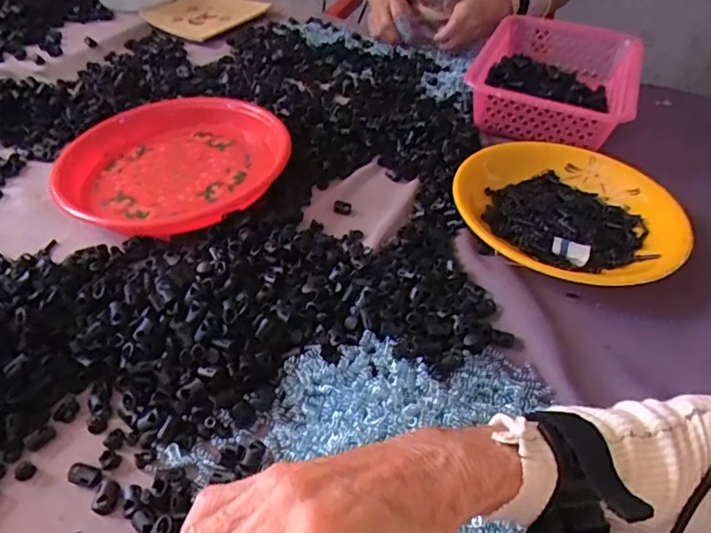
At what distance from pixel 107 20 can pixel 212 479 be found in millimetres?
857

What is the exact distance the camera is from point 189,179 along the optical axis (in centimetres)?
61.7

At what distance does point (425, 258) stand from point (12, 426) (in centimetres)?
37.9

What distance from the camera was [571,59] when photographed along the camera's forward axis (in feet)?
2.950

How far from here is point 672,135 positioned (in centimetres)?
101.6

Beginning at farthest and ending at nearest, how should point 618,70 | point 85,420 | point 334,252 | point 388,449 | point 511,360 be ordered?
point 618,70, point 334,252, point 511,360, point 85,420, point 388,449

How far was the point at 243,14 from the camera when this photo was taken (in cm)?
100.4

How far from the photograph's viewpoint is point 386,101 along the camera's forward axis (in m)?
0.794

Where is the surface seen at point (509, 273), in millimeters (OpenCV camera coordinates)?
(154, 7, 539)

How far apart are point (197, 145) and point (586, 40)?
61.4cm

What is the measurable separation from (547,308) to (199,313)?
0.321m

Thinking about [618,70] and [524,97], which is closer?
[524,97]

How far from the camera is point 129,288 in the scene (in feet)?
1.499

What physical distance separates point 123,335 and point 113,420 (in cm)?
6.5

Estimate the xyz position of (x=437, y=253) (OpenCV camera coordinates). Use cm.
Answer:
(8.5, -1.3, 55.5)

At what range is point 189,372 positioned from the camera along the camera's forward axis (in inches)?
16.20

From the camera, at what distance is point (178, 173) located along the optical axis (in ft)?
2.063

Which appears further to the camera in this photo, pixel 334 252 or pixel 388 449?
pixel 334 252

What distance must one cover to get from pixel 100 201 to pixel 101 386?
0.250m

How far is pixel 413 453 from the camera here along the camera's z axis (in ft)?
0.784

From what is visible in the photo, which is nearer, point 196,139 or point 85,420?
point 85,420

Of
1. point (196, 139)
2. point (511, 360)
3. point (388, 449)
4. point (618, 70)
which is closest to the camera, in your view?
point (388, 449)

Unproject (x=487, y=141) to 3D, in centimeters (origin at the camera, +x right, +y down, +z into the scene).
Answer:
(18.2, -17.3, 74.5)
